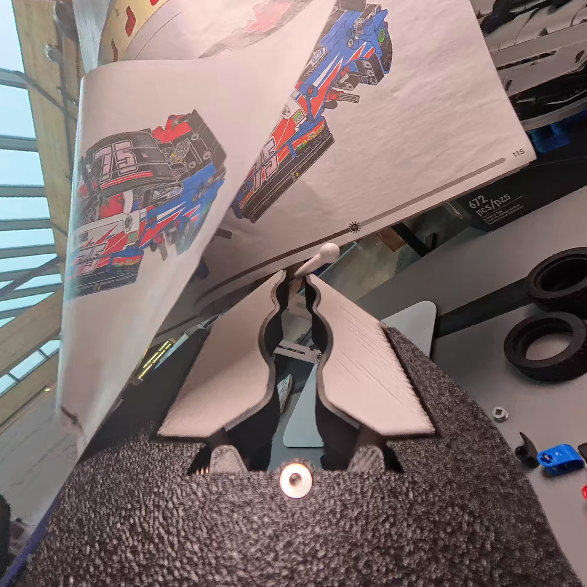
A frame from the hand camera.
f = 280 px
what is distance of the black box at pixel (498,200) to the camera
27.8 centimeters
nearer the camera? the surface at (462,104) or the grey table at pixel (469,383)
the surface at (462,104)
Please compute the straight-line distance between the surface at (462,104) and the grey table at pixel (469,383).
17.5 centimeters
Need depth of the small white ball-ended pin at pixel (321,257) from the camera.
14.0 centimeters
Checking: how far is the surface at (399,40) from my camera right now?
13.3 centimeters
Can you tell how far the surface at (100,88) is from the camera?
11.6 centimeters
how far away is the surface at (16,81) from the camera in this shot
323.8 centimeters
